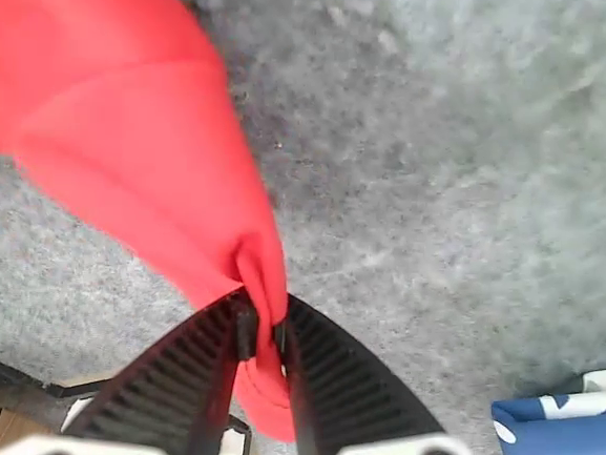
For point (x=145, y=323) and point (x=100, y=432), whose distance to the camera is larger? -> point (x=145, y=323)
Of the two, point (x=510, y=273) and point (x=352, y=11), which one is farther back? -> point (x=510, y=273)
Quick sanity check: point (x=278, y=151) more than 0.4 m out from the camera? -> no
What's the straight distance from point (x=100, y=432) over to point (x=278, y=151)? No need to be exact. -> 0.11 m
